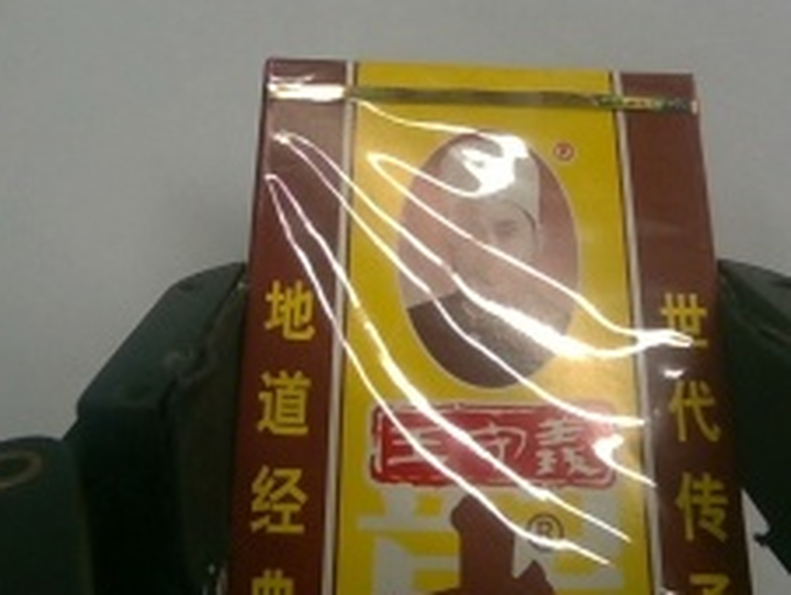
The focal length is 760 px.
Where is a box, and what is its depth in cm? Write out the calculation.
Position in the image: (488, 498)
Edge pixels: (243, 376), (719, 376)
Size in pixels = 719 - 243 = 476 px
Physical size ≈ 5.3 cm
Distance = focal length * physical size / size in pixels = 760 * 5.3 / 476 = 8.5 cm
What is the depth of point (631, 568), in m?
0.078
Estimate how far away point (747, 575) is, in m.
0.078
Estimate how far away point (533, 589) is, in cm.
7.7
